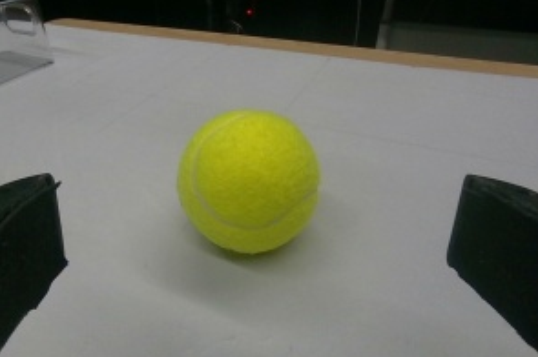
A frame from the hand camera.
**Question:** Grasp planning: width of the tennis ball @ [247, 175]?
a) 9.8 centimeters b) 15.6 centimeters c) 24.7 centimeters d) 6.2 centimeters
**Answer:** d)

